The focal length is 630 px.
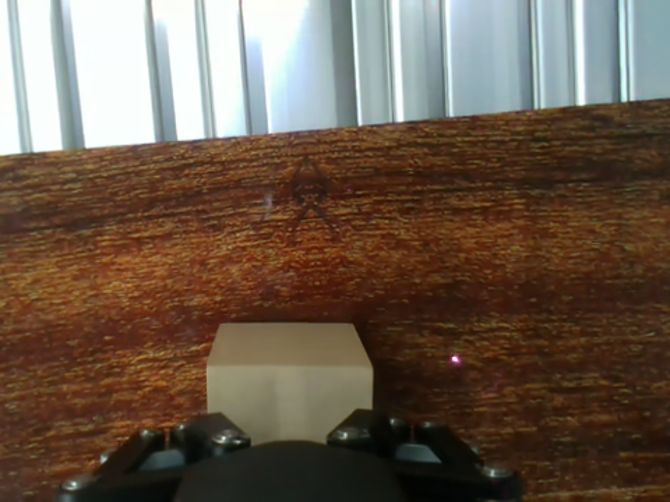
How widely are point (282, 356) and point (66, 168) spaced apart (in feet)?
0.465

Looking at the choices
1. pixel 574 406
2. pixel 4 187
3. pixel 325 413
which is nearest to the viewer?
pixel 325 413

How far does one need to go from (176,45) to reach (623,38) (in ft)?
0.638

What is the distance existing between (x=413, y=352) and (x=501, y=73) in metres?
0.129

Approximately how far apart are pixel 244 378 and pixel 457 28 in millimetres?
182

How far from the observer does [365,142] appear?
0.908ft

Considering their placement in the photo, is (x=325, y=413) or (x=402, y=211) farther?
(x=402, y=211)

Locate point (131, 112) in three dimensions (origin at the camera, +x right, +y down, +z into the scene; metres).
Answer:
(-0.089, -0.061, 0.271)

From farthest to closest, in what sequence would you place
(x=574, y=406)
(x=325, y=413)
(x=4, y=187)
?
(x=574, y=406) → (x=4, y=187) → (x=325, y=413)

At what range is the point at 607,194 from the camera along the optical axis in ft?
0.939

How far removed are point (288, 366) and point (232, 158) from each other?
0.392 ft

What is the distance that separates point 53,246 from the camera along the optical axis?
271 mm

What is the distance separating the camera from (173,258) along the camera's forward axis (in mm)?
275

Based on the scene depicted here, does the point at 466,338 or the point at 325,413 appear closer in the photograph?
the point at 325,413

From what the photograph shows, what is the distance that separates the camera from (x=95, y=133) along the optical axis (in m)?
0.271

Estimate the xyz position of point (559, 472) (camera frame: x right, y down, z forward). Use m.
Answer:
(0.102, 0.101, 0.297)

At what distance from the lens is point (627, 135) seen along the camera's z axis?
0.934 ft

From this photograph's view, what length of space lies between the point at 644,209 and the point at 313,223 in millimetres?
146

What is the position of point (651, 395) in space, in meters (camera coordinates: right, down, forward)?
(0.143, 0.065, 0.296)

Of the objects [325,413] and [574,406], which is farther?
[574,406]

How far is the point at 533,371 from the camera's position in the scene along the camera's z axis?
29.1cm

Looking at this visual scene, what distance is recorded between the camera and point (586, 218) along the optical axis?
11.27 inches

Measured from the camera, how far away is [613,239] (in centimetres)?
28.8
